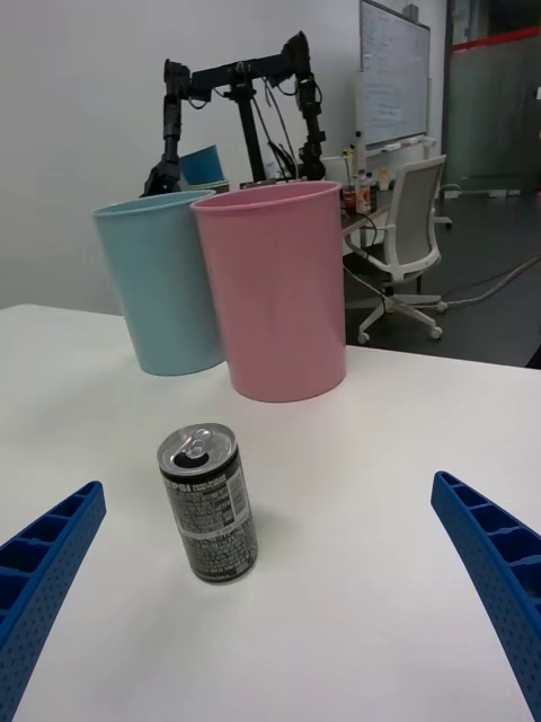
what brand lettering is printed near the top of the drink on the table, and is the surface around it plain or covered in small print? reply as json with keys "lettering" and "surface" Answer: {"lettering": "pepsi", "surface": "covered in small print"}
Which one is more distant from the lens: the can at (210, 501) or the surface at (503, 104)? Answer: the surface at (503, 104)
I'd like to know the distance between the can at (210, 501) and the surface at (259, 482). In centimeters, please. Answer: approx. 13 centimeters
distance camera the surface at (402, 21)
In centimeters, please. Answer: approx. 351 centimeters
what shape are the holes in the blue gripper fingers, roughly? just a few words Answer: roughly four-sided, with slanted edges
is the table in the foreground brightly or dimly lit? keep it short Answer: brightly lit
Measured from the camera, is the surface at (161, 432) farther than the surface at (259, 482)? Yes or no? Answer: yes
